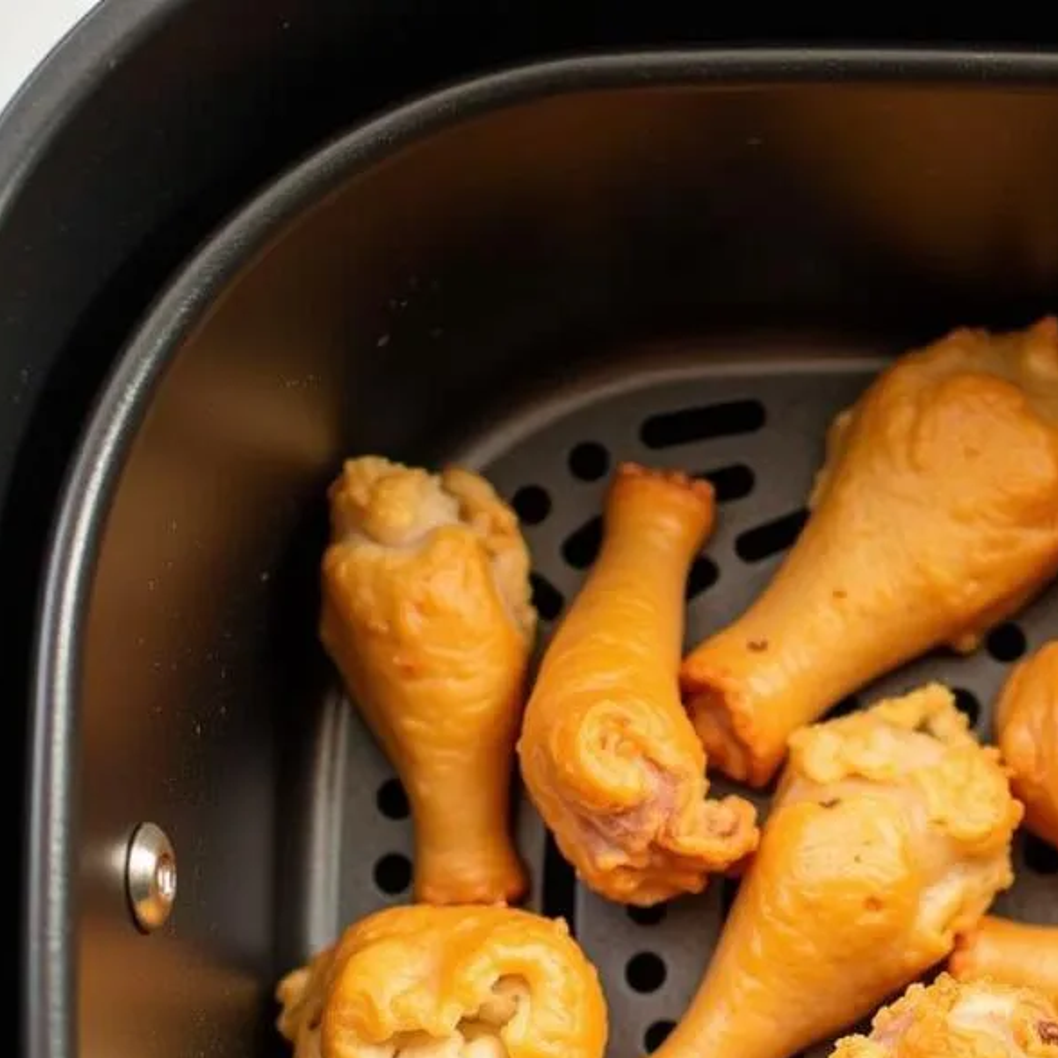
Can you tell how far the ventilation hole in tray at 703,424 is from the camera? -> I'd say 54.8 cm.
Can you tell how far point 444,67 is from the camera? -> I'd say 48.8 cm.
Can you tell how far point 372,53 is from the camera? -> I'd say 48.1 cm.
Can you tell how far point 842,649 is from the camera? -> I'd say 52.1 cm.
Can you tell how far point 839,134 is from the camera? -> I'd say 50.0 cm.
